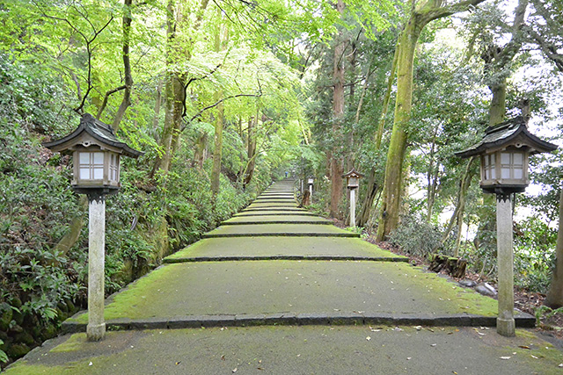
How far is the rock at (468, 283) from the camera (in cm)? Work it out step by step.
Opposite edges: (458, 282), (476, 284)
Actual size: about 27.6 cm
Apparent size = sqrt((476 - 458)^2 + (284 - 282)^2) = 18 px
Focal length: about 320 px
Distance from the camera = focal length * actual size / apparent size = 320 * 27.6 / 18 = 490.7 cm
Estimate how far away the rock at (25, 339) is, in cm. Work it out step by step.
Opposite edges: (16, 336), (34, 342)
Actual size: about 18.0 cm
Apparent size = sqrt((34 - 16)^2 + (342 - 336)^2) = 19 px
Distance from the camera = focal length * actual size / apparent size = 320 * 18.0 / 19 = 303.2 cm
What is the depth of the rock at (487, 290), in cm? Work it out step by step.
Opposite edges: (475, 287), (496, 293)
Actual size: about 31.1 cm
Apparent size = sqrt((496 - 475)^2 + (293 - 287)^2) = 22 px
Distance from the camera = focal length * actual size / apparent size = 320 * 31.1 / 22 = 452.4 cm
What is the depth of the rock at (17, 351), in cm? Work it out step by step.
Opposite edges: (7, 355), (29, 347)
Actual size: about 20.8 cm
Apparent size = sqrt((29 - 7)^2 + (355 - 347)^2) = 23 px
Distance from the camera = focal length * actual size / apparent size = 320 * 20.8 / 23 = 289.4 cm
